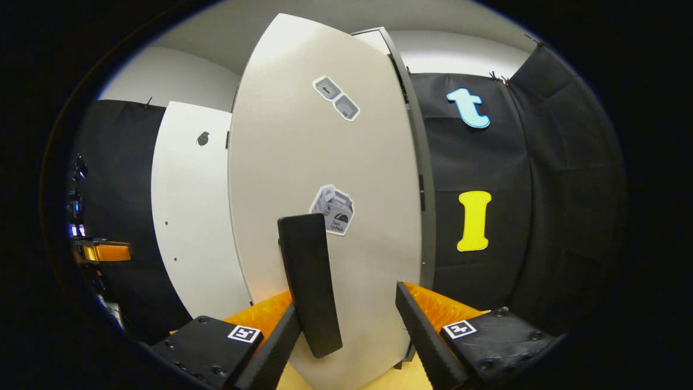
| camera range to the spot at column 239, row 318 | 7.4 cm |
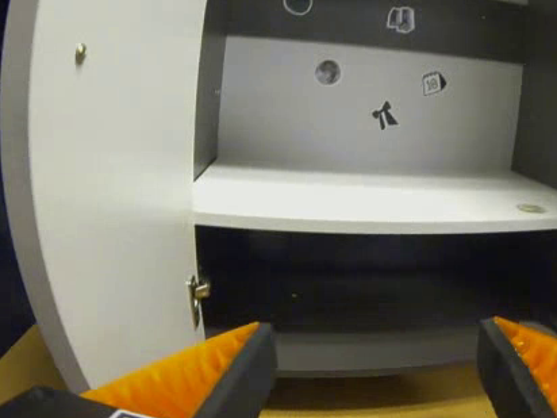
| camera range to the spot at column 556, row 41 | 48.4 cm |
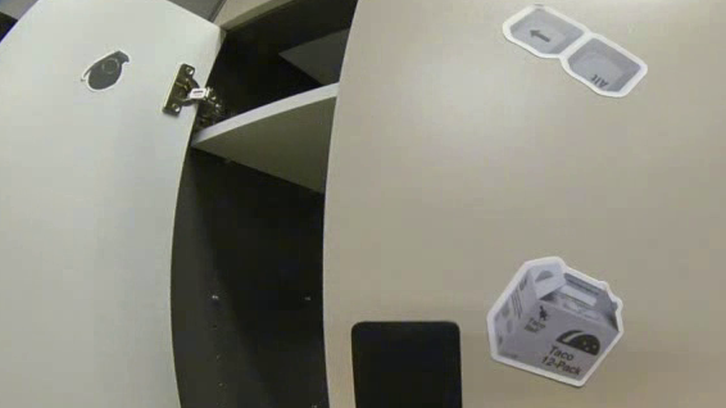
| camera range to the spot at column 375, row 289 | 14.8 cm |
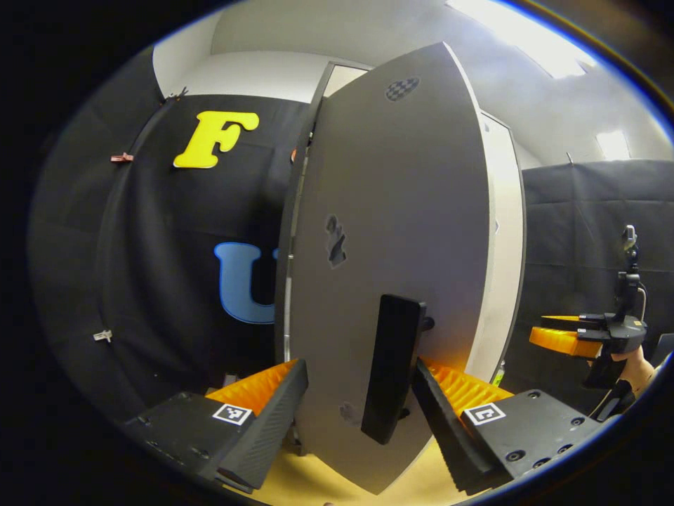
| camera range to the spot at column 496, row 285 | 40.0 cm |
